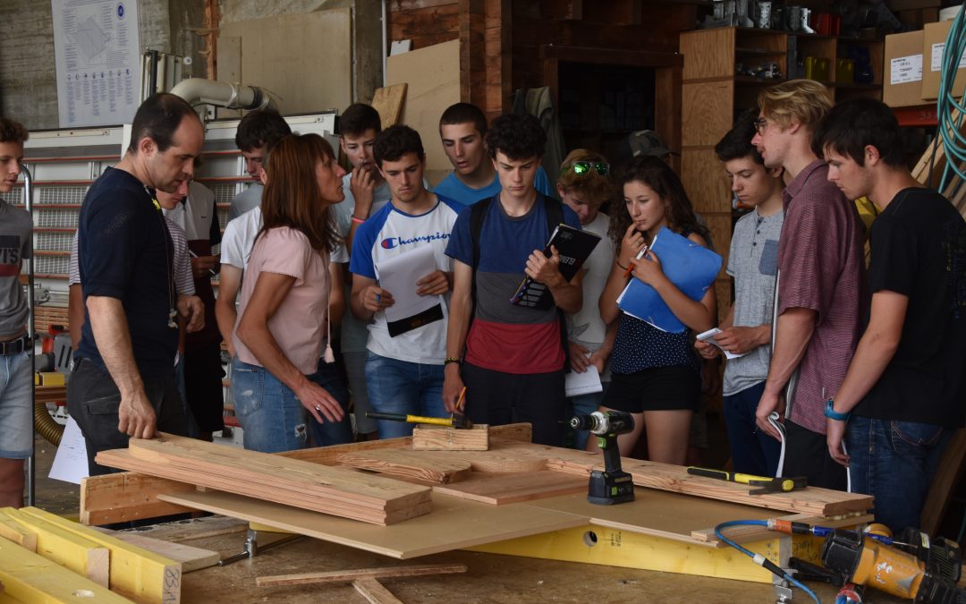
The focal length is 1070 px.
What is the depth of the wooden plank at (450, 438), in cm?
285.4
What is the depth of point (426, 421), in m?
2.881
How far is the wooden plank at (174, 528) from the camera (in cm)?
241.8
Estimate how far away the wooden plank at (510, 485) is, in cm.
244.9
